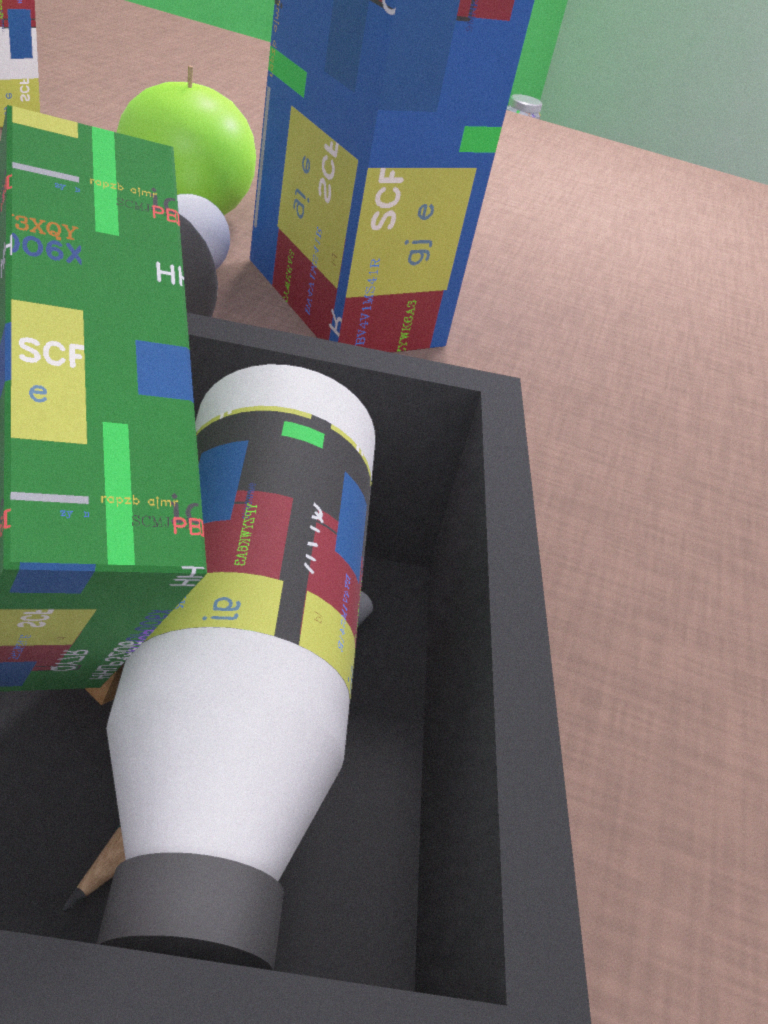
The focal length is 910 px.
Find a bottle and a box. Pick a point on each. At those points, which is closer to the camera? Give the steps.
Bottle: at (244, 673), depth ≈ 16.4 cm
Box: at (91, 402), depth ≈ 14.2 cm
Depths: 14.2 < 16.4
Answer: box
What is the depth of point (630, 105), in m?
3.229
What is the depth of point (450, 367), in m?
0.277
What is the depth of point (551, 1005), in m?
0.134
